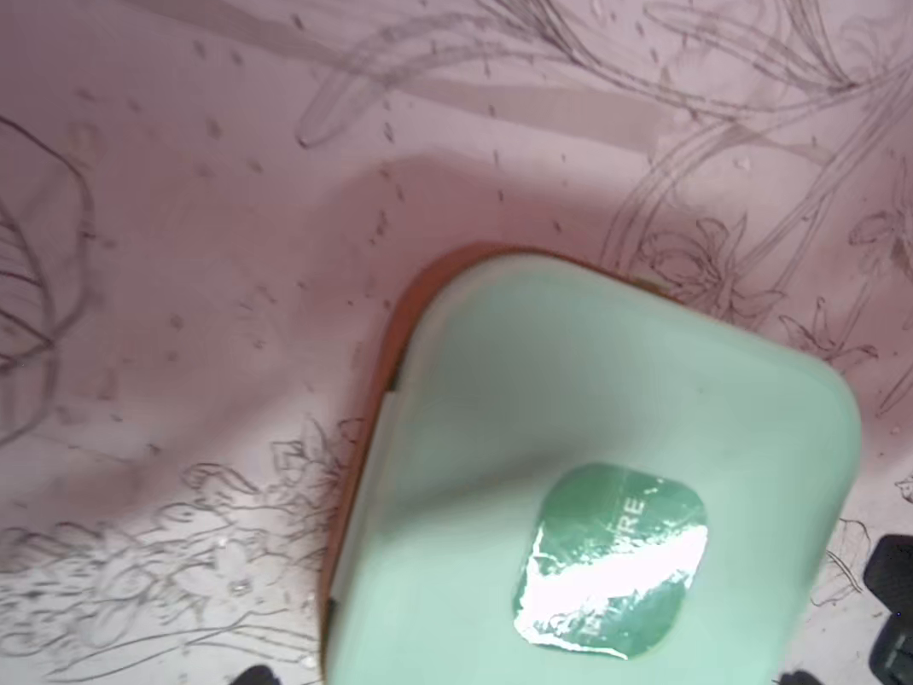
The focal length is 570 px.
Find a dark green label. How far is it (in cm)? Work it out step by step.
Position in the image: (619, 546)
Edges: (585, 652), (640, 472)
Apparent size = √((640 - 585)² + (652 - 472)²) = 188 px
Actual size ≈ 4.0 cm
Depth = focal length · actual size / apparent size = 570 · 4.0 / 188 = 12.1 cm
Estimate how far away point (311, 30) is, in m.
0.11
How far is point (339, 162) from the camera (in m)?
0.11
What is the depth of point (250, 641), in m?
0.13
